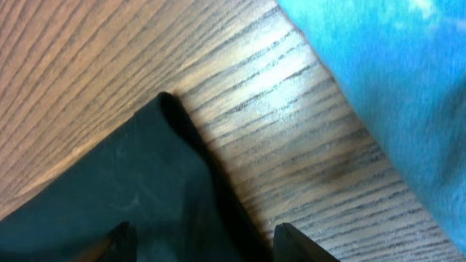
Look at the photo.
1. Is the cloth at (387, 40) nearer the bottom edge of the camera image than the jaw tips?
no
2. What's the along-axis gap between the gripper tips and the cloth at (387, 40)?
1.2 cm
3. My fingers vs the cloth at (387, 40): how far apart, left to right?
5.5 cm right
